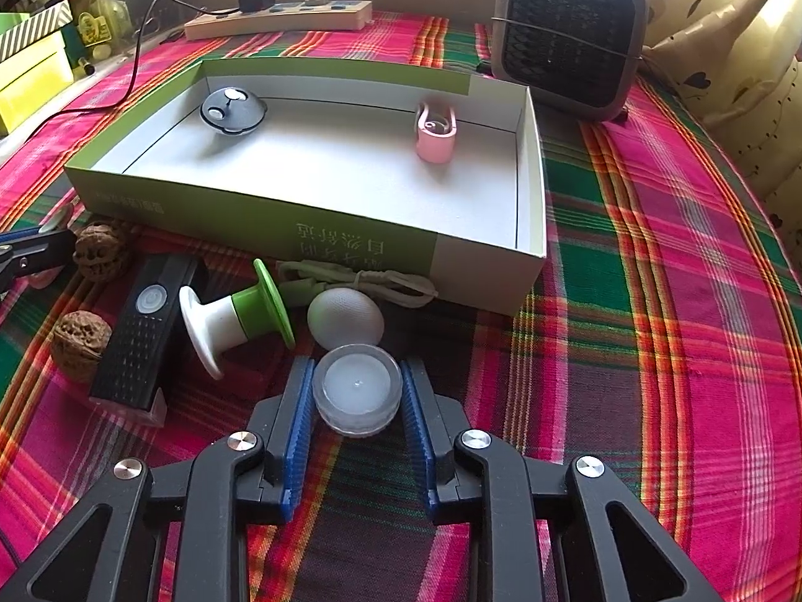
Which one is more distant from the lens: the dark round gadget @ (233,112) or the white ball @ (343,316)?
Answer:
dark round gadget
check: width of the white ball @ (343,316) < 0.06 metres?
Answer:
yes
Now find how far the dark round gadget @ (233,112) is from the white ball @ (343,316). In m, please. Roughly is fine. Number only.
Answer:
0.17
